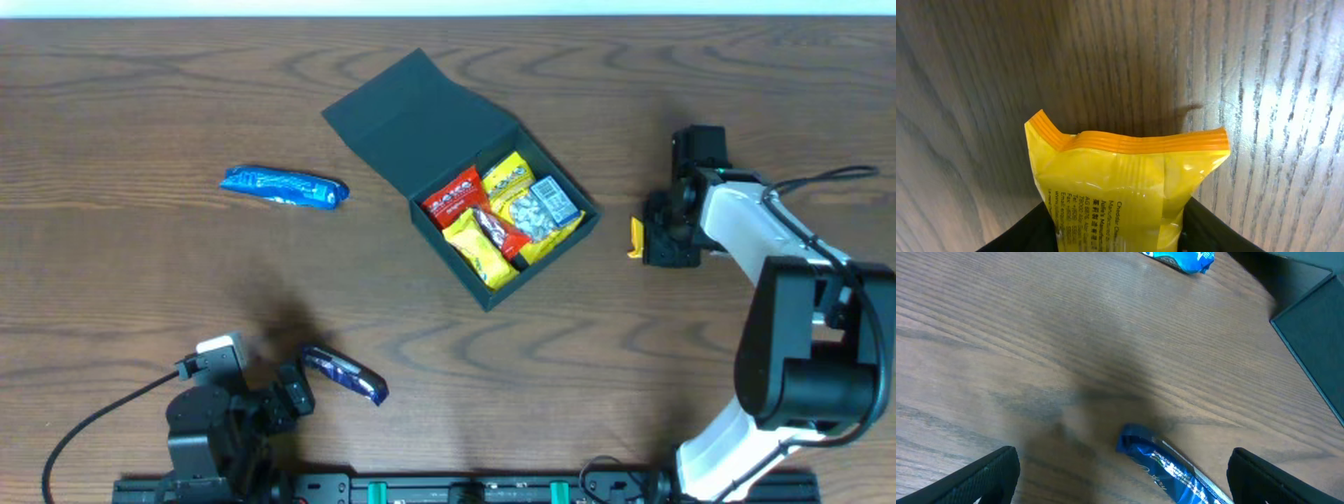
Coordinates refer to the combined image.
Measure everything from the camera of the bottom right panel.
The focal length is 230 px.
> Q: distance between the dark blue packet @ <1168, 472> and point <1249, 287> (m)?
About 0.28 m
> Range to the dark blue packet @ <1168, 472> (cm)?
About 17 cm
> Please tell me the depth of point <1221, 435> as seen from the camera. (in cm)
About 22 cm
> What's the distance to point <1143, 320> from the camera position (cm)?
About 25 cm
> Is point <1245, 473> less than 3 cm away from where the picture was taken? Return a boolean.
False
